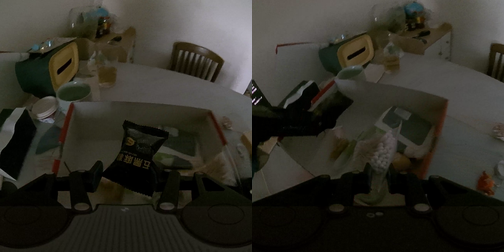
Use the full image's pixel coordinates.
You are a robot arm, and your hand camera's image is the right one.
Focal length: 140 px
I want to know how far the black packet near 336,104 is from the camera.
8.5 in
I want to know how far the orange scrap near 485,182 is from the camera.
8.1 in
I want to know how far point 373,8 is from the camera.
22.1 in
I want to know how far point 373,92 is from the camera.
12.4 in
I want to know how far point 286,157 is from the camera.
14.0 in
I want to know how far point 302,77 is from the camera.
19.7 in
